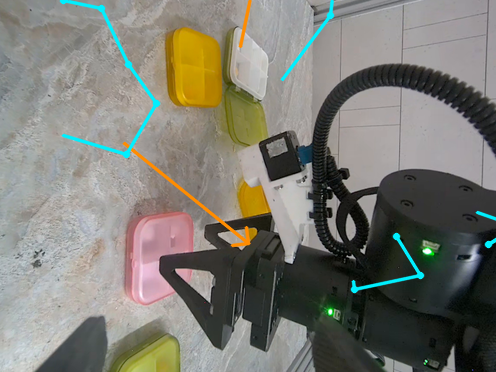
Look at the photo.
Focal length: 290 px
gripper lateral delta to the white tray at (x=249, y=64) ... right: 5.4 cm
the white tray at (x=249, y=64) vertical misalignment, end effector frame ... up: 1.8 cm
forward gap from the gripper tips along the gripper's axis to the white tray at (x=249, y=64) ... 33.7 cm
